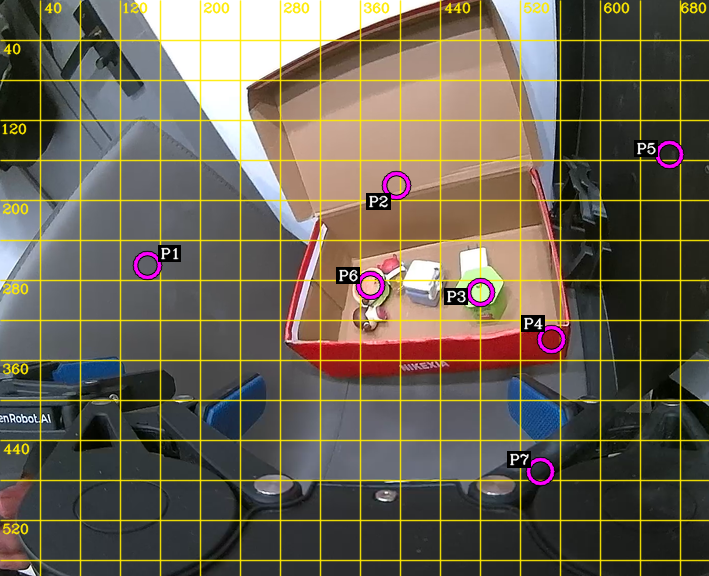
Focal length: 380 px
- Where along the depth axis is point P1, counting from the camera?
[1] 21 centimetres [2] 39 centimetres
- [2]
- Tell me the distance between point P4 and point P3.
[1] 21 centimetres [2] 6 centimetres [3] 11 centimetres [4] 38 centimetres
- [3]
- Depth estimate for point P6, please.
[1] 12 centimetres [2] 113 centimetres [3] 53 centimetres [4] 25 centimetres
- [3]
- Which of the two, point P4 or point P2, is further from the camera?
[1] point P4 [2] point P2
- [2]
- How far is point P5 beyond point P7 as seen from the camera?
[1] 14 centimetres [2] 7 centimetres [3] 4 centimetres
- [1]
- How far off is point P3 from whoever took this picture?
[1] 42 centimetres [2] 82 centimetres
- [1]
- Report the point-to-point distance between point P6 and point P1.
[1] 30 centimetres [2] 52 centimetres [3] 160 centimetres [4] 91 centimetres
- [1]
